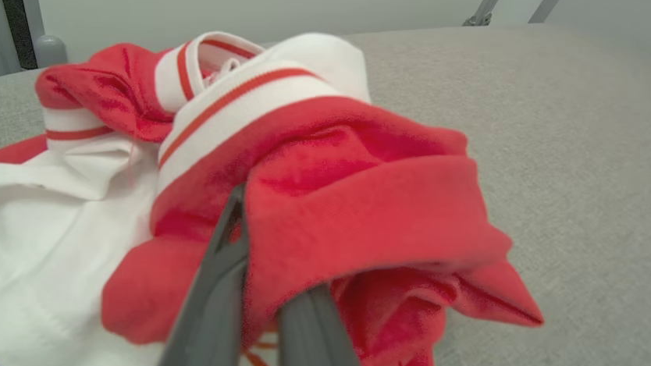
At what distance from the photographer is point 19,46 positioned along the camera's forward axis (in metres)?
0.45

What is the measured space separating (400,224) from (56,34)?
57.9cm

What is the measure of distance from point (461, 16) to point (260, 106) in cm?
112.1

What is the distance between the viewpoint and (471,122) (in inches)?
13.20

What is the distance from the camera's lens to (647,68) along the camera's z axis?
0.59 metres

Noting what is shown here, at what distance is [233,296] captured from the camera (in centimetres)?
6.8

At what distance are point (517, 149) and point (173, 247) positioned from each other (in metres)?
0.30

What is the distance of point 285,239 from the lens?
0.07 meters

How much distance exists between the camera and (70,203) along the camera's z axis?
0.373ft

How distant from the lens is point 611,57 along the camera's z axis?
0.59m

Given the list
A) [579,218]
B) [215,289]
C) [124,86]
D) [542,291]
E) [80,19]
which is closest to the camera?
[215,289]

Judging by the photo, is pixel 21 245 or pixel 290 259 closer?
pixel 290 259

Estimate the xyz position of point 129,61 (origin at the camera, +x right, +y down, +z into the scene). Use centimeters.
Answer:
(-6.8, -4.2, 12.2)

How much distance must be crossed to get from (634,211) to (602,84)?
0.24 meters

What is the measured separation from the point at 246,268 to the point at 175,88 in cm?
7.6

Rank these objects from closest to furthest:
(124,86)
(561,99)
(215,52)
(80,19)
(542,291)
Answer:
1. (124,86)
2. (215,52)
3. (542,291)
4. (561,99)
5. (80,19)

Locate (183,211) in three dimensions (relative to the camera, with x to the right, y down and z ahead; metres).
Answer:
(-0.037, 0.007, 0.095)

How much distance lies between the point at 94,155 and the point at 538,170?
0.31 metres

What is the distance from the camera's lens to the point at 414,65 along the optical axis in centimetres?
39.9

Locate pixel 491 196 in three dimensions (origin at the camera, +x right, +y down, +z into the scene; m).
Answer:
(0.109, 0.009, 0.273)

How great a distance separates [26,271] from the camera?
0.324ft

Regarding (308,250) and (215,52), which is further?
(215,52)

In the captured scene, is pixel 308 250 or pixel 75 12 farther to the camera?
pixel 75 12
